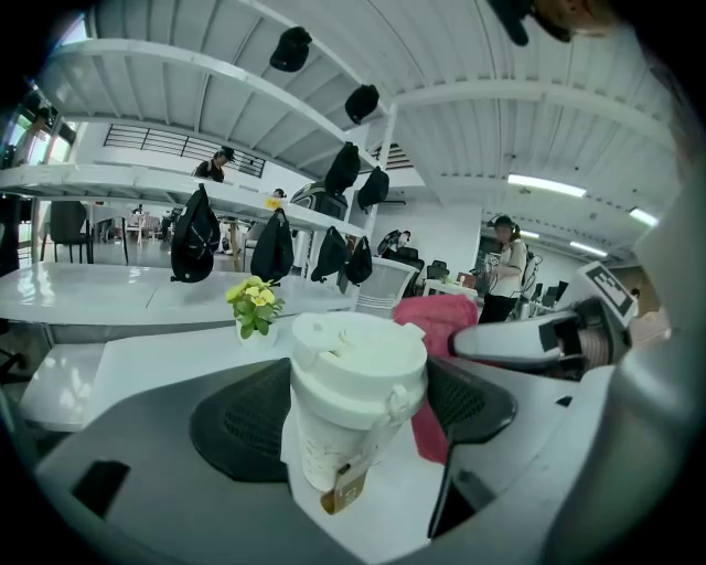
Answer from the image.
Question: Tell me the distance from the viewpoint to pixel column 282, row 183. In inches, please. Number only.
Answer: 163.8

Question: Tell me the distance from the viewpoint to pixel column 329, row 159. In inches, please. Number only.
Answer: 35.3

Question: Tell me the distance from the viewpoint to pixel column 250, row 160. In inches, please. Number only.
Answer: 162.8

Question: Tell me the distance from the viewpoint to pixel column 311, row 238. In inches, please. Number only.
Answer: 51.1

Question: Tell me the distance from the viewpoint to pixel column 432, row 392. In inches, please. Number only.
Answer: 3.1

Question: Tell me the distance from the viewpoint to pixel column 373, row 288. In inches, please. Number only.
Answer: 46.8

